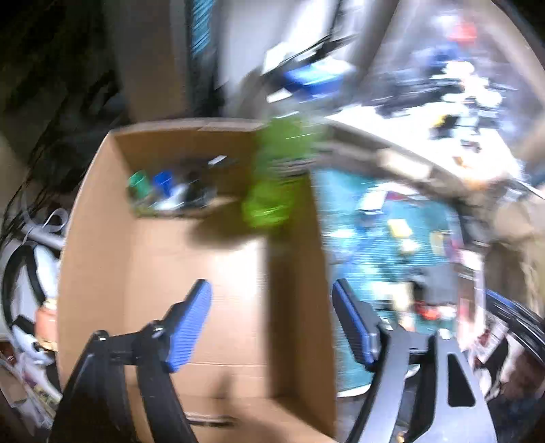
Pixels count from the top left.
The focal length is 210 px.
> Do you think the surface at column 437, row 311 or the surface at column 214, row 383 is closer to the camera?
surface at column 214, row 383
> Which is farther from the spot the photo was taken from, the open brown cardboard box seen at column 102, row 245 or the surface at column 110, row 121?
surface at column 110, row 121
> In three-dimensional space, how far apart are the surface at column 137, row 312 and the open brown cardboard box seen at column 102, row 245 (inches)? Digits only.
4.7
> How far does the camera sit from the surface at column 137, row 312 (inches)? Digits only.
10.3
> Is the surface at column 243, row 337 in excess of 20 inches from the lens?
No
